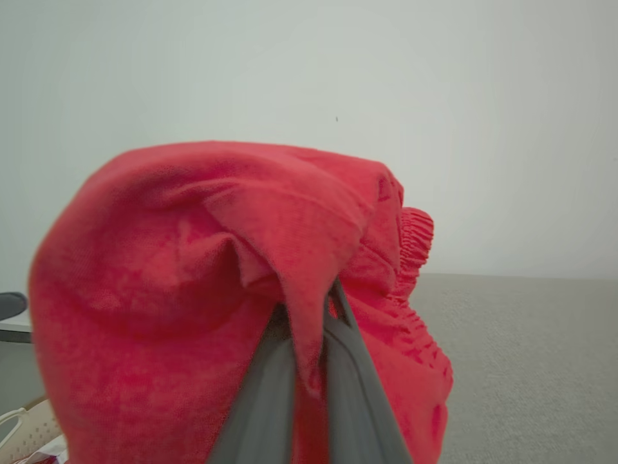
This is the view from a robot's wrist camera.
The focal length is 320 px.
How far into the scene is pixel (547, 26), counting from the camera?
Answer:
About 53.9 cm from the camera.
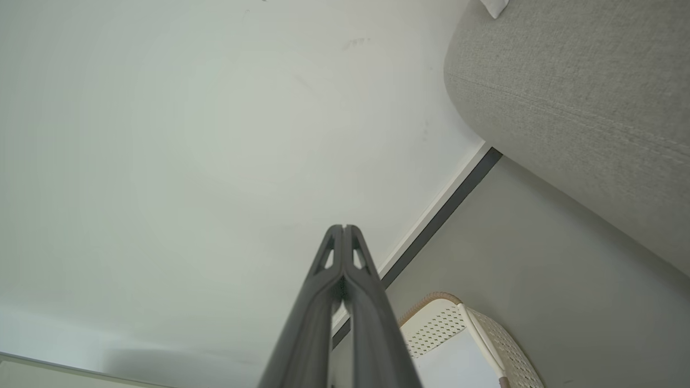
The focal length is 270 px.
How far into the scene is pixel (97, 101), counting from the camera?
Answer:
About 50.1 cm from the camera.
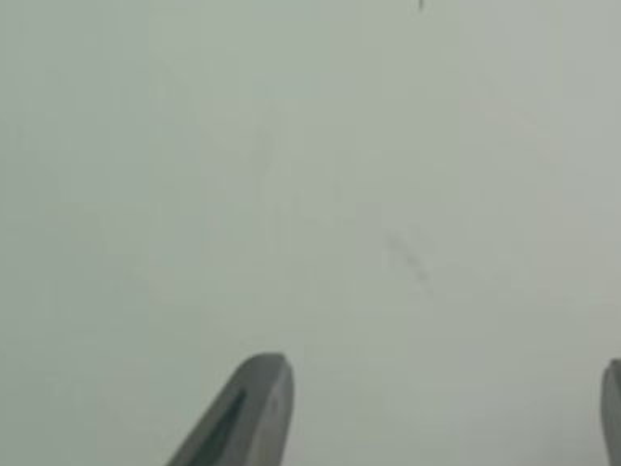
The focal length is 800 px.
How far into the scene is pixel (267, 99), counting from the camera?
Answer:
About 51.6 cm from the camera.
